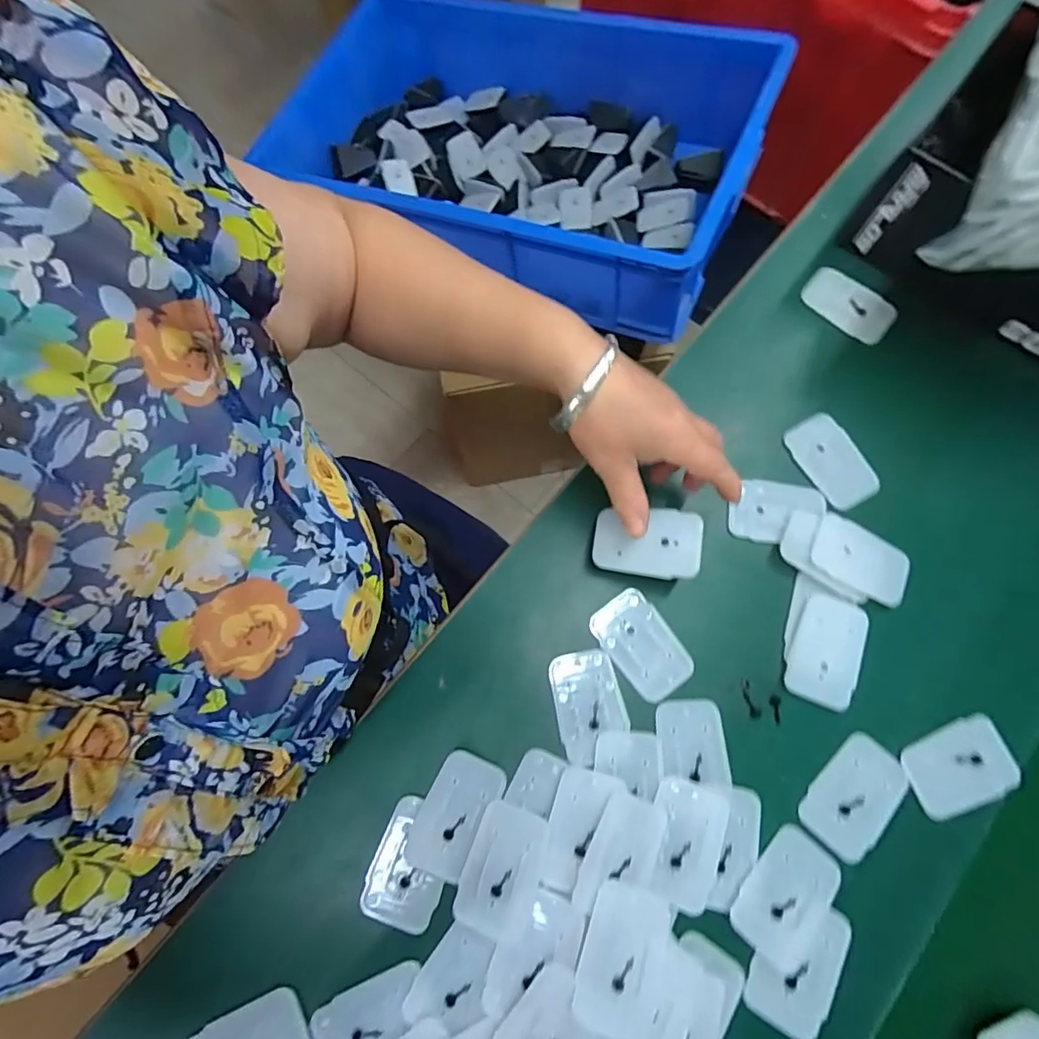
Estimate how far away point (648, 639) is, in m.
0.370
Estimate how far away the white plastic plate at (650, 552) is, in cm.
36.0
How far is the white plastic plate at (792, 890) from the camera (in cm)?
32.6
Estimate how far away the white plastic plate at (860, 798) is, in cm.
34.5
